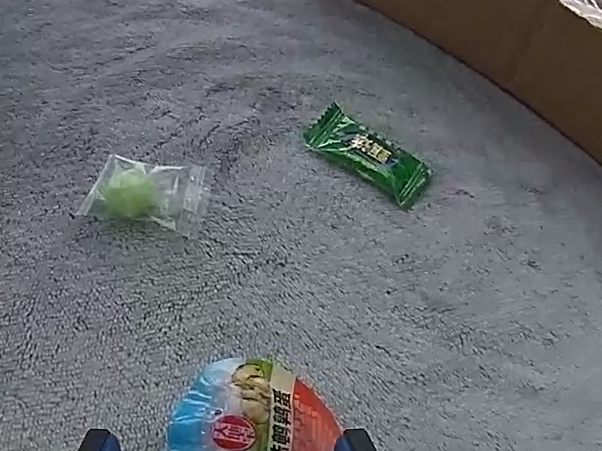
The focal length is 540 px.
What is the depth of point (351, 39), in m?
0.232
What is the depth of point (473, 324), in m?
0.161
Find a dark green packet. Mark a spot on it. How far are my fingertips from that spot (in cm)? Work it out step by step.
Where the fingertips would meet: at (226, 444), depth ≈ 13.1 cm
Dark green packet: at (333, 137), depth ≈ 19.0 cm
Forward = object depth − fingertip depth = 19.0 − 13.1 = 5.9 cm
Right of the fingertips ≈ 3.9 cm
Down from the fingertips ≈ -9.6 cm
Distance = √(forward² + right² + down²) = √(5.9² + 3.9² + (-9.6)²) = 11.9 cm
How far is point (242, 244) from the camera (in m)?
0.165
